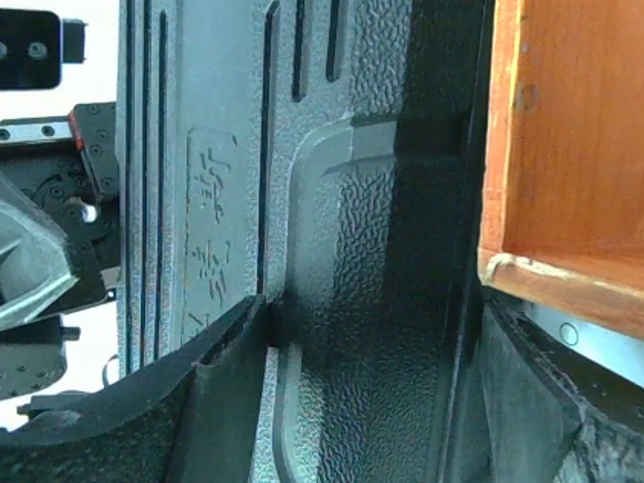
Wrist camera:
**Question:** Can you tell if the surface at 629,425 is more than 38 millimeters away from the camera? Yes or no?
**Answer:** yes

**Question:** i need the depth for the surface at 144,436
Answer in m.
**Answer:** 0.072 meters from the camera.

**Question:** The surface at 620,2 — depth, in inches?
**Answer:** The depth is 3.9 inches.

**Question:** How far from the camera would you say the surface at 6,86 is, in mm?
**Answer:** The camera is 314 millimeters from the surface at 6,86.

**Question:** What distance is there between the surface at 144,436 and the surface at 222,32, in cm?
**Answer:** Best guess: 12.3 centimeters.

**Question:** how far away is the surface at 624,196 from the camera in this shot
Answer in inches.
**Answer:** I'd say 4.3 inches.

